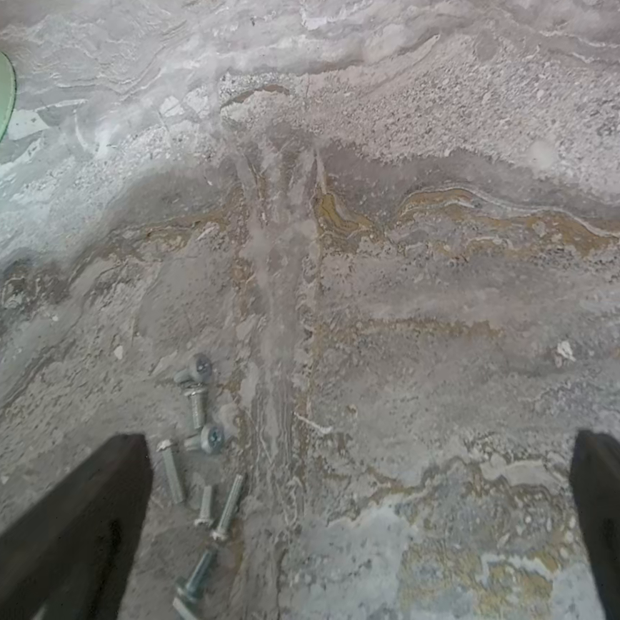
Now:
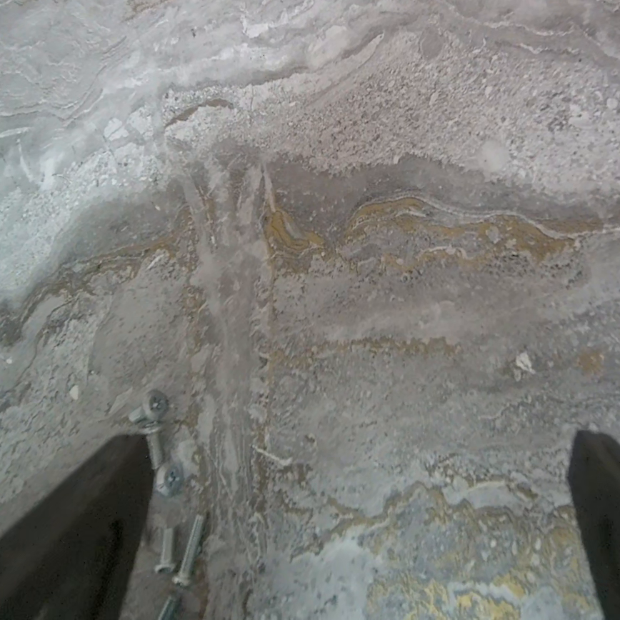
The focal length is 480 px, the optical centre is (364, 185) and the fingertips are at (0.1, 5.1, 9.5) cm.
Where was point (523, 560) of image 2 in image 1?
[557, 536]
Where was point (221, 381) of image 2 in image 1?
[266, 350]
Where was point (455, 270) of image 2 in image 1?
[501, 259]
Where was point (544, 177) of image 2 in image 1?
[591, 178]
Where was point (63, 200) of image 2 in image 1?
[116, 170]
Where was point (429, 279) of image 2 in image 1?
[475, 266]
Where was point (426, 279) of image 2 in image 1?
[472, 266]
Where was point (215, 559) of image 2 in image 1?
[251, 519]
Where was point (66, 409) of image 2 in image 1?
[109, 367]
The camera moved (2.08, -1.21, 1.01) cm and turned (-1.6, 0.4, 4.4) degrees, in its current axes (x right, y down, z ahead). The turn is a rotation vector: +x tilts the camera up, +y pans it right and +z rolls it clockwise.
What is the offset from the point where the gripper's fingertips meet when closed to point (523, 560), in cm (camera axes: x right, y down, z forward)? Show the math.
Match in image 1: (557, 536)
Lens distortion: small
Without the rotation = (557, 536) rotated by (1.6, -0.4, -4.4) degrees = (575, 500)
Disparity in y = 500 − 560 = -60 px
Pixels from centre = 500 − 185 = 315 px
Depth = (focal length × move down − pixels from centre × move ahead) ÷ disparity = (480 × (-1.21) − 315 × 1.01) ÷ (-60) = (-580.8 − 318.15) ÷ (-60) = -898.95 ÷ (-60) = 15.0 cm
Right of the camera ≈ 5.0 cm
Down from the camera ≈ 11.0 cm
Offset = (right, down, depth) − fingertips = (5.0, 11.0, 15.0) − (0.1, 5.1, 9.5) = (4.9, 5.9, 5.5) cm
Would the fingertips close on that exact spot? no
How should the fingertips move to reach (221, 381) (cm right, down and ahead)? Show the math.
Match in image 1: (266, 350)
Lens distortion: small
Without the rotation = (266, 350) rotated by (1.6, -0.4, -4.4) degrees = (276, 342)
Disparity in x = 276 − 221 = 55 px
Pixels from centre = 276 − 364 = -88 px
Depth = (focal length × move right − pixels from centre × move ahead) ÷ disparity = (480 × 2.08 − (-88) × 1.01) ÷ 55 = (998.4 − (-88.88)) ÷ 55 = 1087.28 ÷ 55 = 19.8 cm
Right of the camera ≈ -5.9 cm
Down from the camera ≈ 7.6 cm
Offset = (right, down, depth) − fingertips = (-5.9, 7.6, 19.8) − (0.1, 5.1, 9.5) = (-6.0, 2.5, 10.3) cm
Would the fingertips close on that exact spot? no
